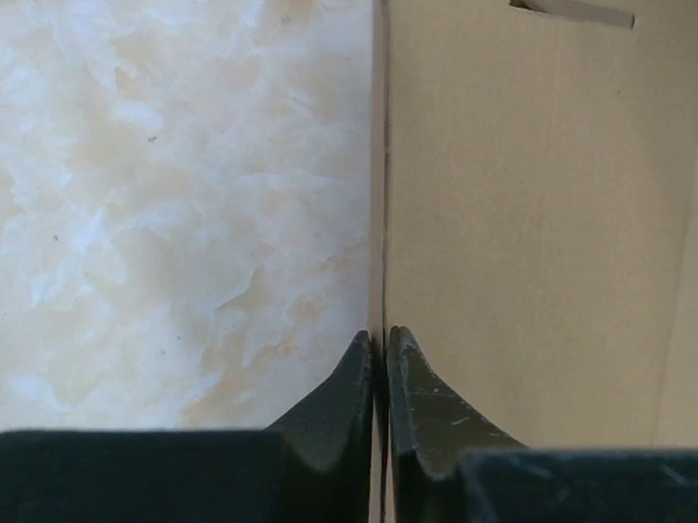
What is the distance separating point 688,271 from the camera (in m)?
0.209

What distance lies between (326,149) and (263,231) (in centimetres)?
5.4

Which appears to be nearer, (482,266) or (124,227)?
(482,266)

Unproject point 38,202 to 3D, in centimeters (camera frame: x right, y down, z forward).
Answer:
(-14.0, -2.7, 26.2)

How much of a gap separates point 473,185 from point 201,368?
0.136 meters

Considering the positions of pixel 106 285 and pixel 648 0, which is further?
pixel 106 285

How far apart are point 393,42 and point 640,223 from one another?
0.382 ft

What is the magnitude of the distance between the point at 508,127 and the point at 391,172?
0.154 ft

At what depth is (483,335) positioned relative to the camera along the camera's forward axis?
0.663ft

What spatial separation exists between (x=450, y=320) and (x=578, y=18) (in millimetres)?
121

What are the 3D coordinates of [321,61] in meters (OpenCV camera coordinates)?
(-0.014, -0.107, 0.302)

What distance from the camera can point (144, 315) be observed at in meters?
0.247

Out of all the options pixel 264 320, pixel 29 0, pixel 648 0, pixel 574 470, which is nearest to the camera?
pixel 574 470

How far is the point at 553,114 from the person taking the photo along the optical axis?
0.670 feet

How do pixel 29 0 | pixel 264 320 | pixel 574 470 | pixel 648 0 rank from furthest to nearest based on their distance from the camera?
pixel 29 0 → pixel 264 320 → pixel 648 0 → pixel 574 470

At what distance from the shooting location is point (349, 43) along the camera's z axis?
0.308 metres

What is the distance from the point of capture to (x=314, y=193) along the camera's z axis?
0.898ft

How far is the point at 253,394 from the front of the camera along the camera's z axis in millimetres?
238

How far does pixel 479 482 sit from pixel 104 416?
8.90 inches

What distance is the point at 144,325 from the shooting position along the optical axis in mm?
245

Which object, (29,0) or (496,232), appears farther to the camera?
(29,0)

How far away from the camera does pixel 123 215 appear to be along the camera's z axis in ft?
0.861

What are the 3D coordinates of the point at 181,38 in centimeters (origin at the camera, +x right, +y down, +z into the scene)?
(-8.7, -11.7, 30.0)
